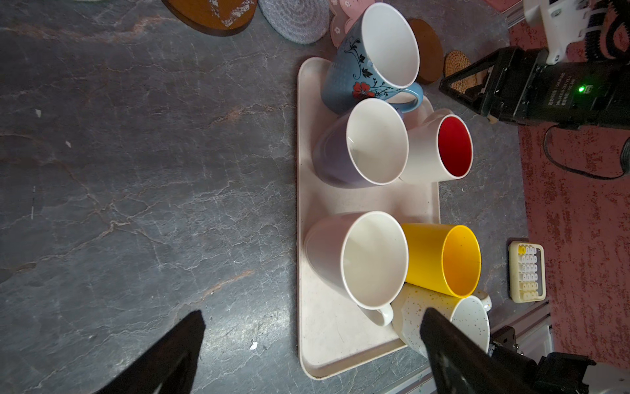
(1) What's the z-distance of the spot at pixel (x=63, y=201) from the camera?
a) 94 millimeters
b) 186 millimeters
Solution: b
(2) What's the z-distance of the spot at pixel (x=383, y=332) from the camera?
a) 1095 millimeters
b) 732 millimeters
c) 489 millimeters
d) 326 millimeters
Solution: d
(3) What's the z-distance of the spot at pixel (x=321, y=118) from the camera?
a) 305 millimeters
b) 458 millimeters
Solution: a
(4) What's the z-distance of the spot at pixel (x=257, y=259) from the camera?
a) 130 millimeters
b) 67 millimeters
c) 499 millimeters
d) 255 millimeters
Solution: d
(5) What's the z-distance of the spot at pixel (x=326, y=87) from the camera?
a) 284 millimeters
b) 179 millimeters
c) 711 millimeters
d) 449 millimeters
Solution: a
